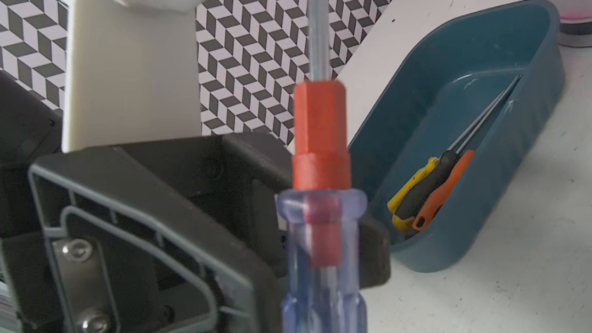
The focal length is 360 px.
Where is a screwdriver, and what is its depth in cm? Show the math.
Location: (432, 181)
Endpoints: (396, 225), (496, 97)
Size in the image = sqrt((496 - 396)**2 + (225 - 97)**2) = 162 px
Physical size ~ 15.3 cm
Depth = focal length * physical size / size in the image = 360 * 15.3 / 162 = 34.0 cm
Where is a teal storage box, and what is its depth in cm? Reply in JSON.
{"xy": [464, 64], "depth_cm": 37.9}
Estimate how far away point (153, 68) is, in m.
0.12
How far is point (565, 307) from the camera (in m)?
0.22
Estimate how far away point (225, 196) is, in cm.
14.1
